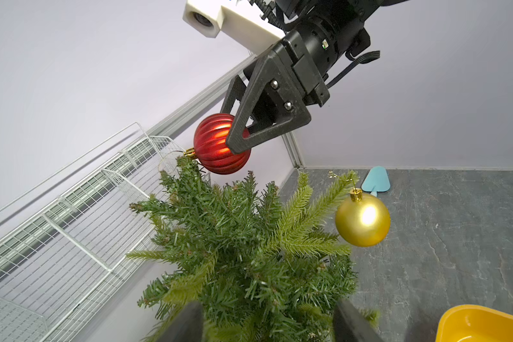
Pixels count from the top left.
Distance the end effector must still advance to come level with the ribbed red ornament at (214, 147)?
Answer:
The ribbed red ornament at (214, 147) is 0.124 m ahead.
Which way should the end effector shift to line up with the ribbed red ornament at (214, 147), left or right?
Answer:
Easy: left.
